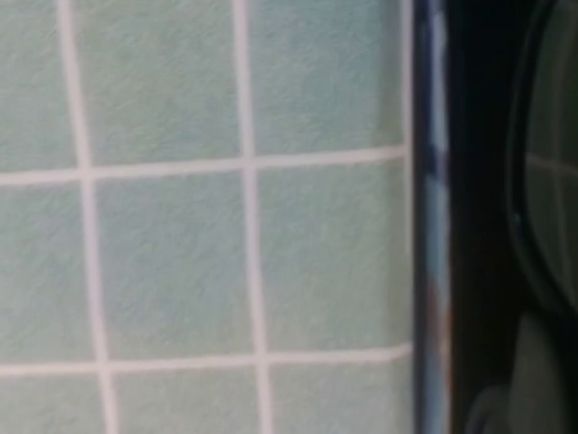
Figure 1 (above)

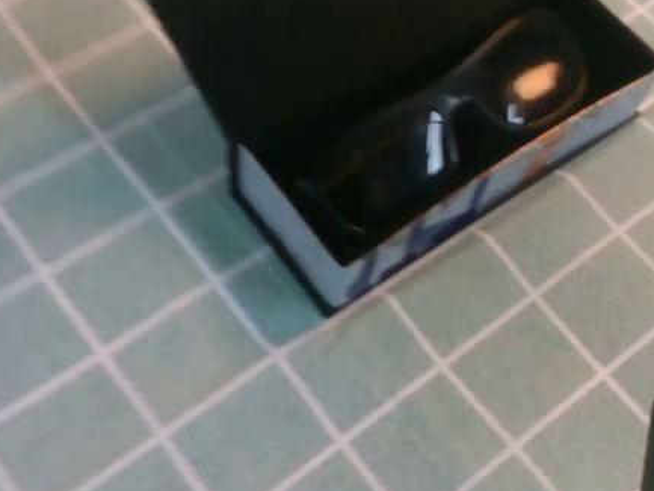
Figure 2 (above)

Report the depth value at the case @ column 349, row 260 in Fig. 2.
Roughly 311 mm.
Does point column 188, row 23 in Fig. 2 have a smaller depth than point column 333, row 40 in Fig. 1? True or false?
False.
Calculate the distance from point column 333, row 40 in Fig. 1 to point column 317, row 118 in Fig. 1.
Roughly 18 mm.
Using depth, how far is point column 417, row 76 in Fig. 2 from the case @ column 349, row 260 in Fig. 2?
Roughly 83 mm.
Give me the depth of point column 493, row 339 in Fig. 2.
Roughly 338 mm.
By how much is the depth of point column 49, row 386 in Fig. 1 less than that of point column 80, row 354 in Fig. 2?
130 mm.
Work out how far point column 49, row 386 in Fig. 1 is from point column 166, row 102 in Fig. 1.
Roughly 78 mm.
